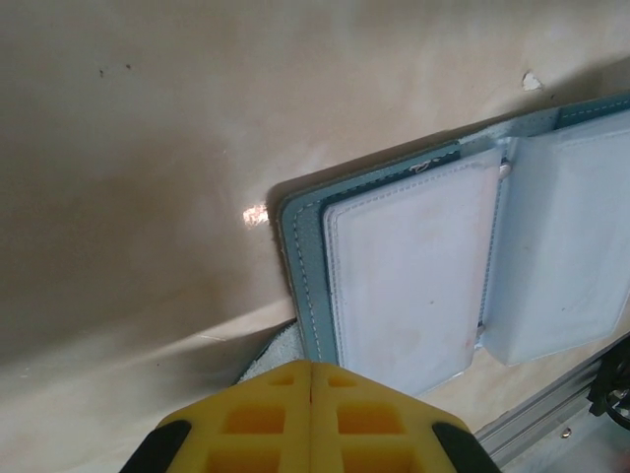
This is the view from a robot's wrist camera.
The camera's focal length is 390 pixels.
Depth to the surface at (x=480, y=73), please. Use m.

0.109 m

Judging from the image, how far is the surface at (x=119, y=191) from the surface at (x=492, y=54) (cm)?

10.4 cm

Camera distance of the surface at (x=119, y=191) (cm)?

7.8 cm

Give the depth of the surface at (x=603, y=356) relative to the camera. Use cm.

27.8 cm

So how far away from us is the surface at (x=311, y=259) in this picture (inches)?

4.0 in

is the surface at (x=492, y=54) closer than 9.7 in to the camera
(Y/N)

Y

